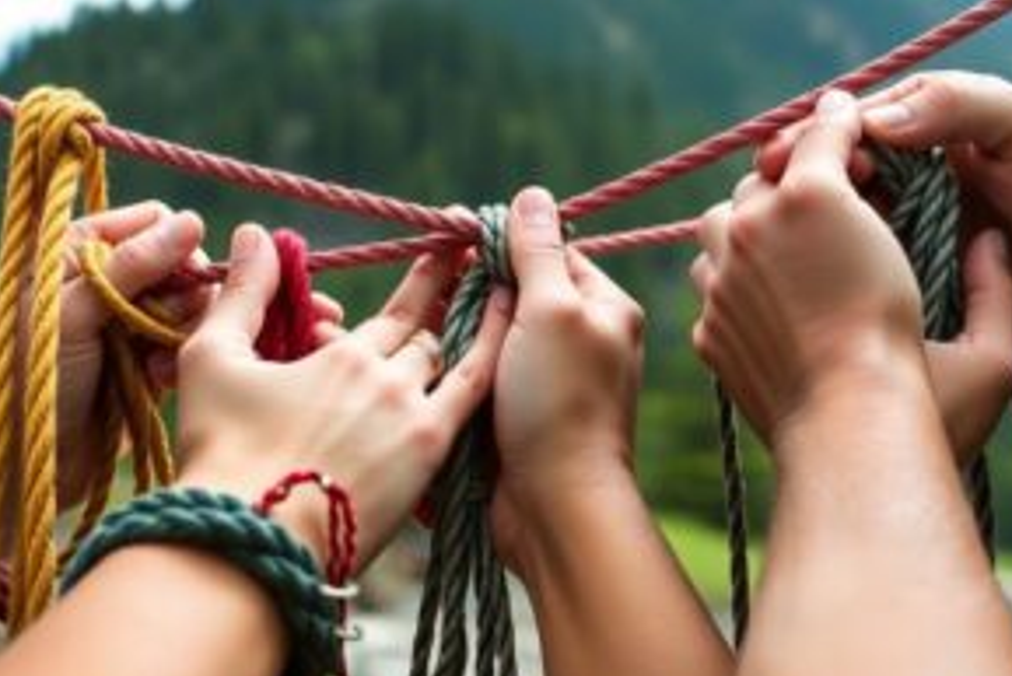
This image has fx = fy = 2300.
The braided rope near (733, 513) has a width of 0.7cm.
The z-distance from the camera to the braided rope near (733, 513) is 94.5cm.
